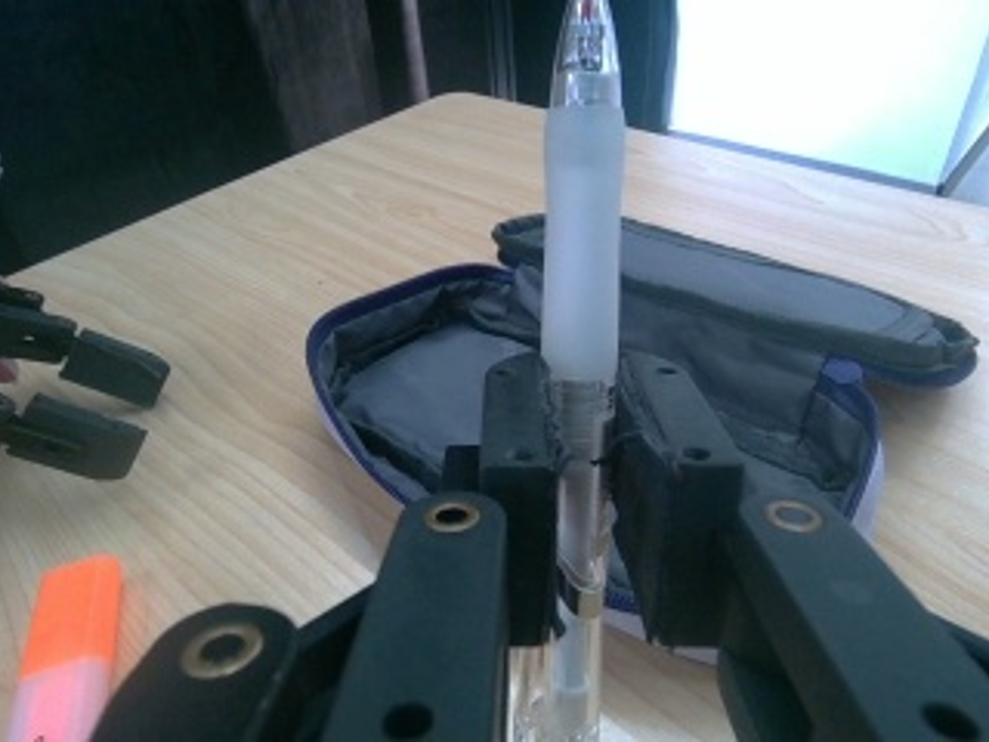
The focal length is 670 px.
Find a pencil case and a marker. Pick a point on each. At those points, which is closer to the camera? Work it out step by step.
Pencil case: at (777, 332), depth: about 26.0 cm
Marker: at (69, 656), depth: about 20.4 cm
Comparison: 20.4 < 26.0
Closer to the camera: marker
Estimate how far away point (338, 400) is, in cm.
28.5
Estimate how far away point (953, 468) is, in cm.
25.6
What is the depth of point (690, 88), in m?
1.91
